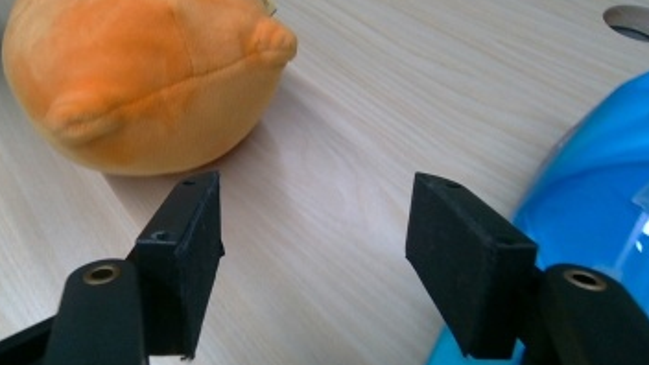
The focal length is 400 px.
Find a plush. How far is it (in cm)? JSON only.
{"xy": [150, 50], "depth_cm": 16.0}
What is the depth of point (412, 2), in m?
0.33
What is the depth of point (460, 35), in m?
0.30
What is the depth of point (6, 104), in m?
0.27
